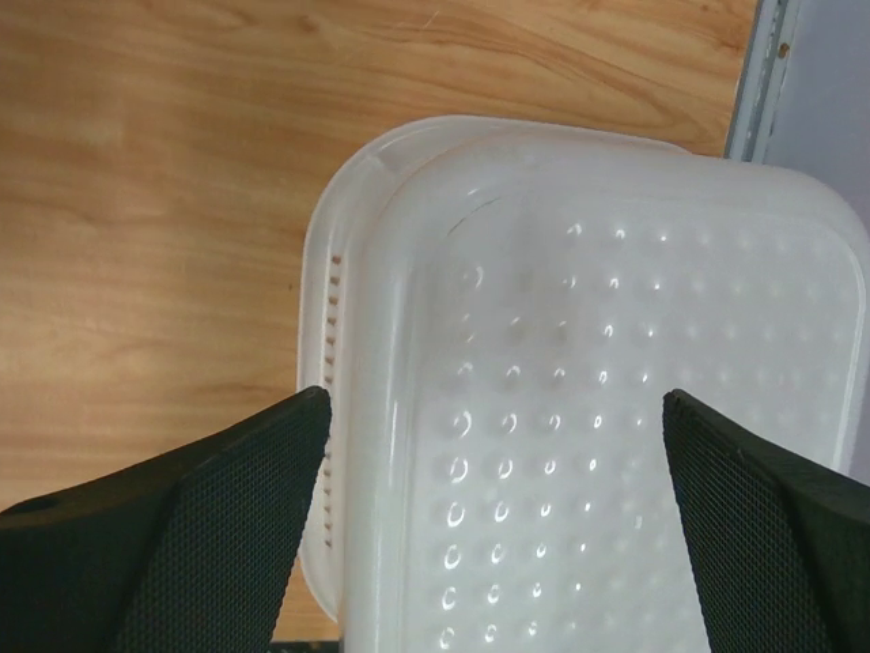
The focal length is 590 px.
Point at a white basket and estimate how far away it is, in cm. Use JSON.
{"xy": [560, 271], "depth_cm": 21.2}
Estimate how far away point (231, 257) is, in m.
0.321
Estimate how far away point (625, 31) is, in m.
0.351
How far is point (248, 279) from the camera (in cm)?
32.5
